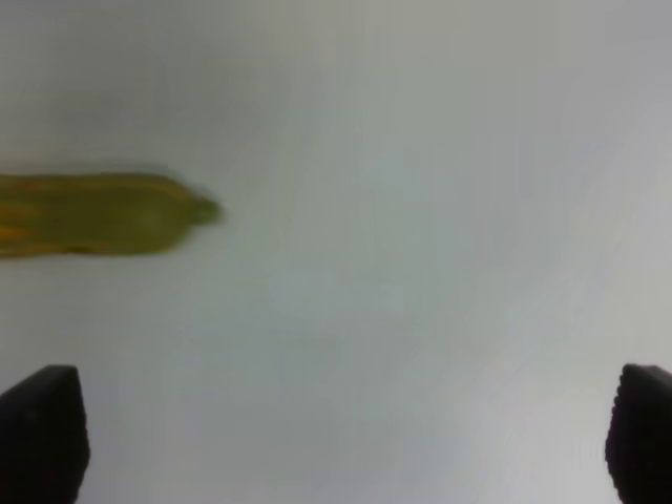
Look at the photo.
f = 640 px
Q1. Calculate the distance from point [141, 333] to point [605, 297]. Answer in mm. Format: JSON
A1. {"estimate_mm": 286}

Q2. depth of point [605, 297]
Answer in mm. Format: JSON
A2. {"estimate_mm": 394}

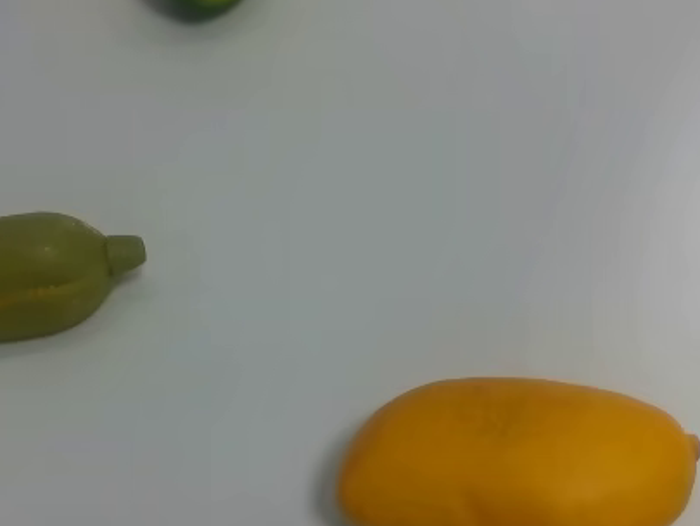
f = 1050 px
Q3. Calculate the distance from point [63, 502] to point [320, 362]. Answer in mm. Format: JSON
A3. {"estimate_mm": 115}

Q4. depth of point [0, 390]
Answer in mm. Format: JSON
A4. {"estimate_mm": 434}

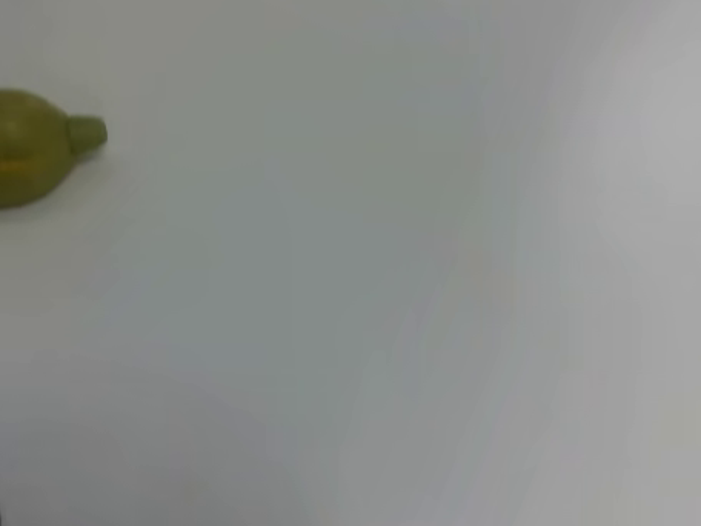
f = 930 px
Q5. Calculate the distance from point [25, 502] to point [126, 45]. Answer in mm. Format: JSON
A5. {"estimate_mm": 233}

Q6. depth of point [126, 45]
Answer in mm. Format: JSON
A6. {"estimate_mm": 481}

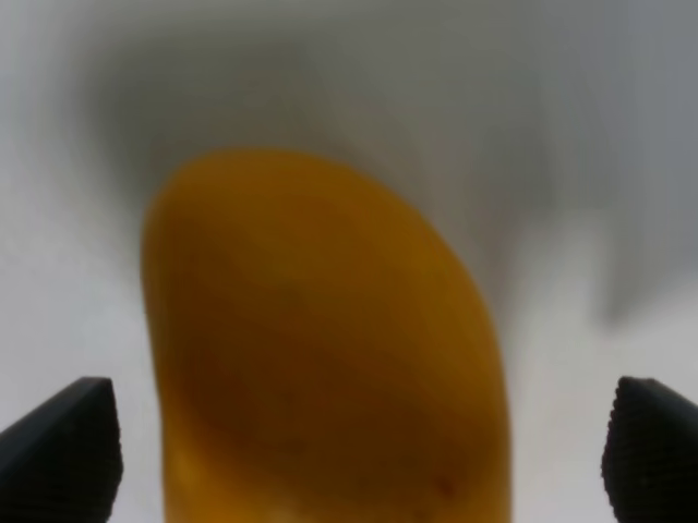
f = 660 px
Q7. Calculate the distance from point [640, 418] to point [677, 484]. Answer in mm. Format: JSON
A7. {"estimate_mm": 12}

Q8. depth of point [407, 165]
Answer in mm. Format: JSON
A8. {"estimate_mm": 127}

